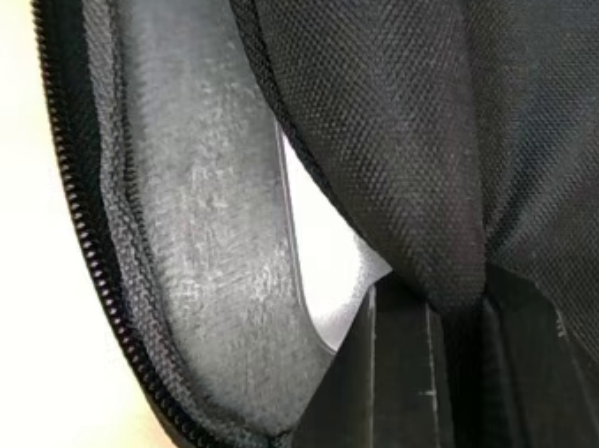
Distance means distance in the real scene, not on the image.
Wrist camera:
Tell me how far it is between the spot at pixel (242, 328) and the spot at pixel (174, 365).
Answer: 0.01 metres.
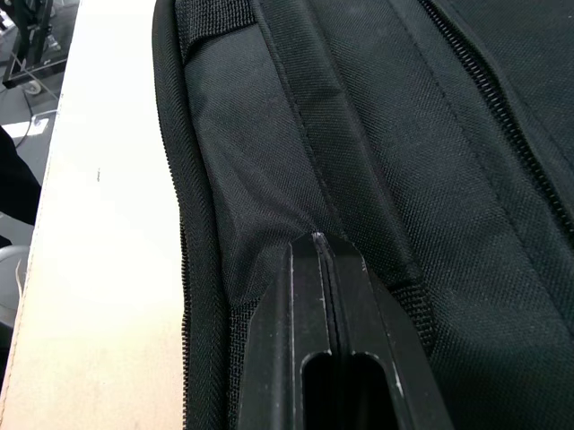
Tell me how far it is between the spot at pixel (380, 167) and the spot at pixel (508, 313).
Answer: 0.05 metres.
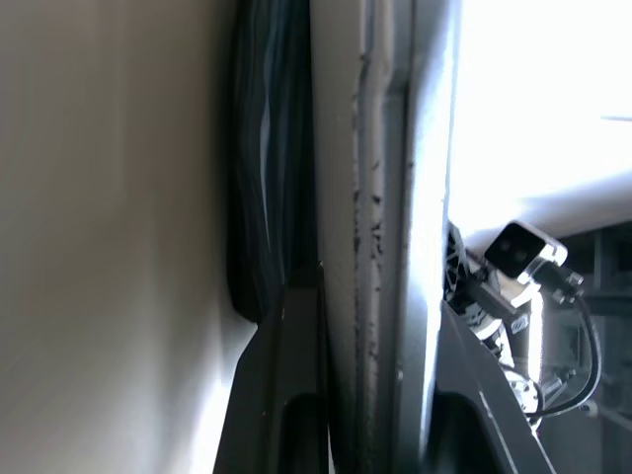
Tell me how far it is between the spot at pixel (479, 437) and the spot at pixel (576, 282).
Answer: 0.28 metres.
